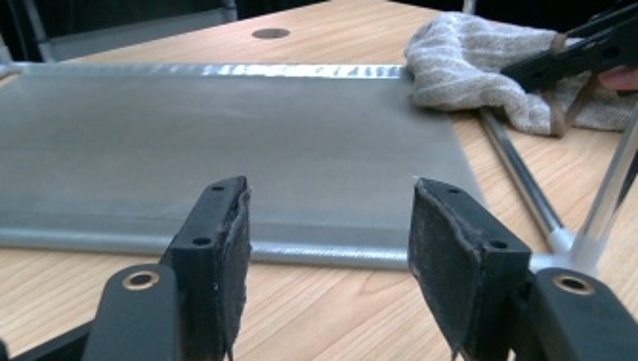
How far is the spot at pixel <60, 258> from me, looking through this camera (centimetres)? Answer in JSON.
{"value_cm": 20.9}
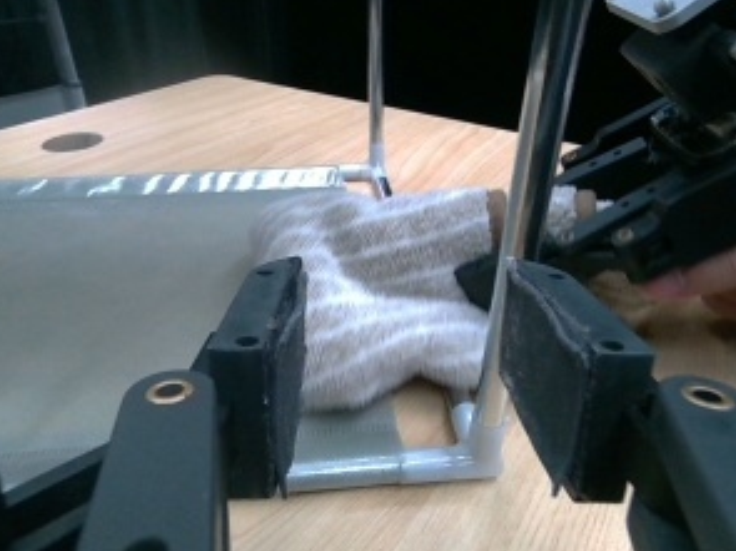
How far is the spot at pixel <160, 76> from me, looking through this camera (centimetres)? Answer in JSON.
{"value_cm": 211.2}
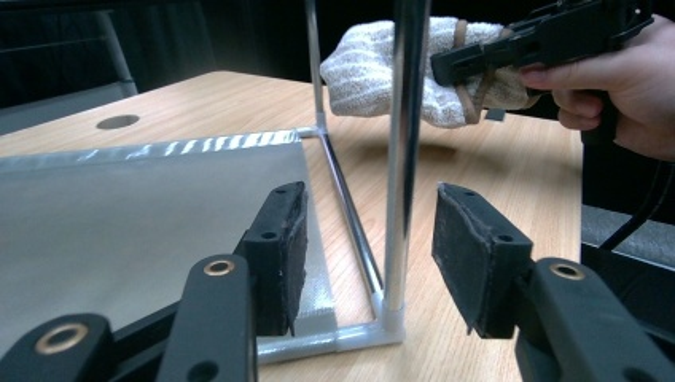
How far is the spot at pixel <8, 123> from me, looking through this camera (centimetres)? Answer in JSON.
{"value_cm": 132.1}
